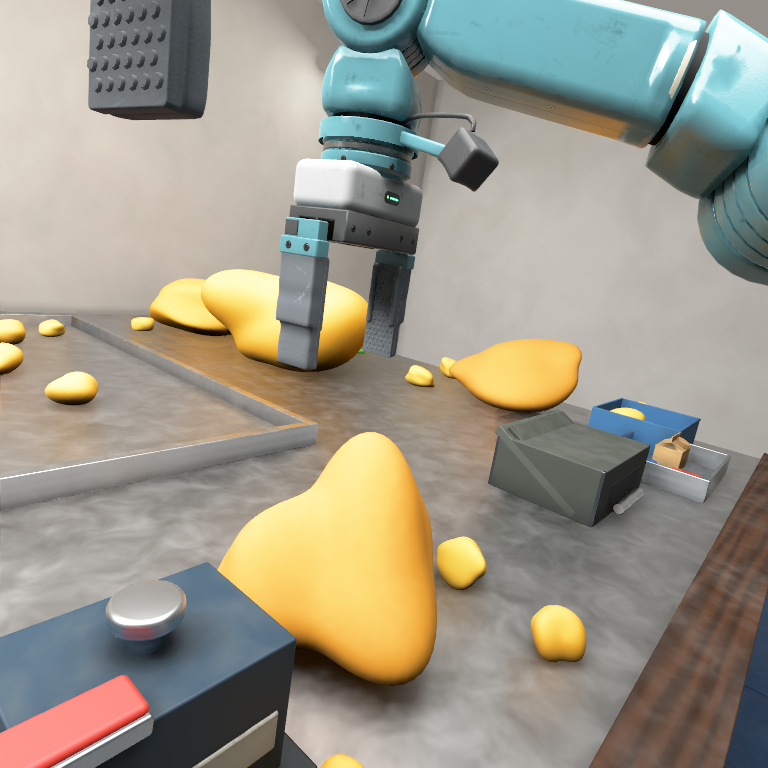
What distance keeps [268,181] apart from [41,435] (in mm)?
2073

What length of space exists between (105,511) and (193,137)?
82.26 inches

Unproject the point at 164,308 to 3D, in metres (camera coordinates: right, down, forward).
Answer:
(-0.818, -0.281, 1.941)

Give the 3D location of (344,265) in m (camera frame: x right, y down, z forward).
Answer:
(-0.241, -0.722, 3.175)

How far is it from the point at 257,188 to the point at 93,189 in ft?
2.545

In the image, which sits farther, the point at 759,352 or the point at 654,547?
the point at 759,352

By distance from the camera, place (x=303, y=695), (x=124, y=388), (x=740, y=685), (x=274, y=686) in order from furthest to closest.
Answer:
(x=124, y=388) > (x=740, y=685) > (x=303, y=695) > (x=274, y=686)

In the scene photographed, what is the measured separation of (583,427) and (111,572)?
0.916 metres

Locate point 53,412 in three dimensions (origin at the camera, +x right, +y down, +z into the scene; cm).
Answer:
(-63.1, 5.4, 99.5)

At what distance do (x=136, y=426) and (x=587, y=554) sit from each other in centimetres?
82.0

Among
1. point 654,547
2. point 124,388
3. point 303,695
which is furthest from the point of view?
point 124,388

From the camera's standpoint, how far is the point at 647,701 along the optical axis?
479 mm

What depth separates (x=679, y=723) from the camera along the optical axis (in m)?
0.459

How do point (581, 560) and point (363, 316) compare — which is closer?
point (581, 560)

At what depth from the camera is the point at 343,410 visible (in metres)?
1.330

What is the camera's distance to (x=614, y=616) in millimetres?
635

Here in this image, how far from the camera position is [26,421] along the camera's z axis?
0.932 m

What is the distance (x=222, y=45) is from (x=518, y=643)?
8.582 ft

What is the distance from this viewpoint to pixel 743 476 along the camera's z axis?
4.230 ft

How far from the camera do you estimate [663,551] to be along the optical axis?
2.707 ft

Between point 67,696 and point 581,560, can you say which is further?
point 581,560

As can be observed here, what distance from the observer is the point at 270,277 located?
1605 millimetres

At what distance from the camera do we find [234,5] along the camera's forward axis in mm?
2285
